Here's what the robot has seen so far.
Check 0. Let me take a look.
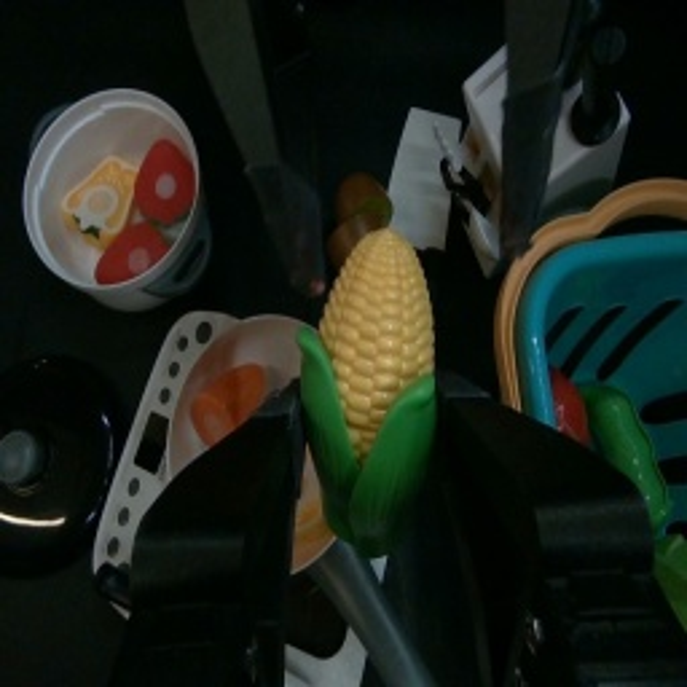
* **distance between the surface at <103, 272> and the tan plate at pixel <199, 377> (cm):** 11.0
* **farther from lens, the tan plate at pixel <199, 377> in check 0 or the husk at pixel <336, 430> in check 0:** tan plate
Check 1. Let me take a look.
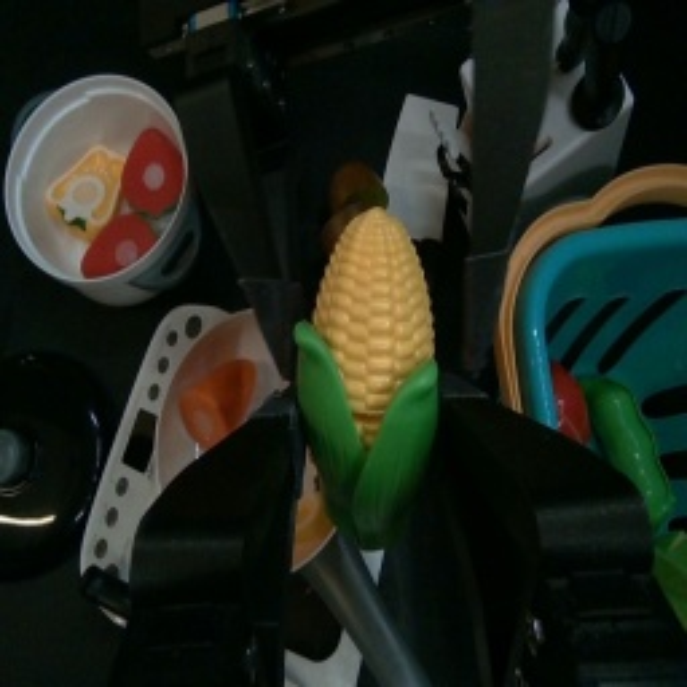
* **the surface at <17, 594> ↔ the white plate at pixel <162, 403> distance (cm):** 14.3
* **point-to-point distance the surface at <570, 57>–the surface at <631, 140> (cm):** 20.8
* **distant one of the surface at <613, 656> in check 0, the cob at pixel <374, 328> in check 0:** cob at pixel <374, 328> in check 0
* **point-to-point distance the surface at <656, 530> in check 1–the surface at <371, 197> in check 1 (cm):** 25.4
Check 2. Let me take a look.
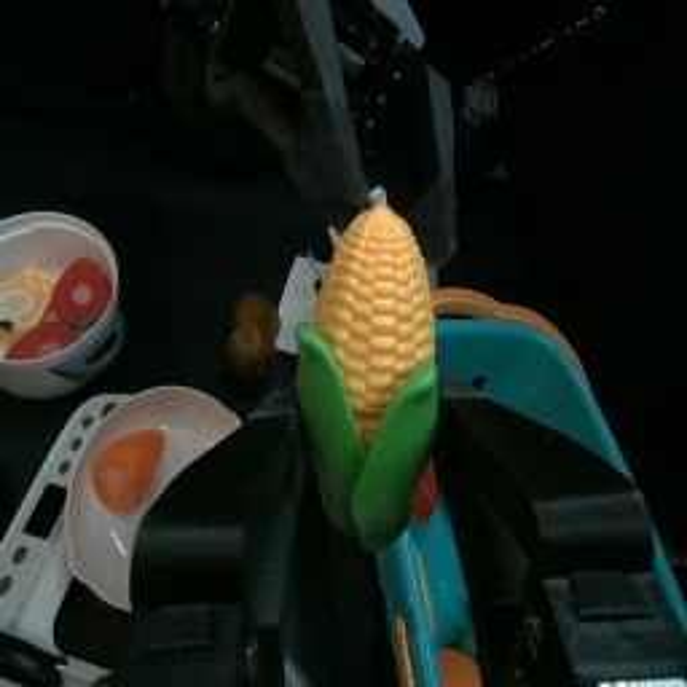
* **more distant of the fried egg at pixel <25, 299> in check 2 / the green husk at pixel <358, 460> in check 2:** fried egg
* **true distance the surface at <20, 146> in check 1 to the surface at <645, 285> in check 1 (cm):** 39.9
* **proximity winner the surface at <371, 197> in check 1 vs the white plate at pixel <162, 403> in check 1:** white plate at pixel <162, 403> in check 1
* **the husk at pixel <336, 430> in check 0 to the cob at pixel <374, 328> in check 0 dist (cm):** 2.2
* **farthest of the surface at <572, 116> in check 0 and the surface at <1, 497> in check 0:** surface at <1, 497> in check 0
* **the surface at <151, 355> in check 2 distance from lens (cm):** 38.8
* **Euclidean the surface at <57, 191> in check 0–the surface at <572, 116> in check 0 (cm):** 34.5
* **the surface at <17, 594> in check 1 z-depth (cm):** 27.1
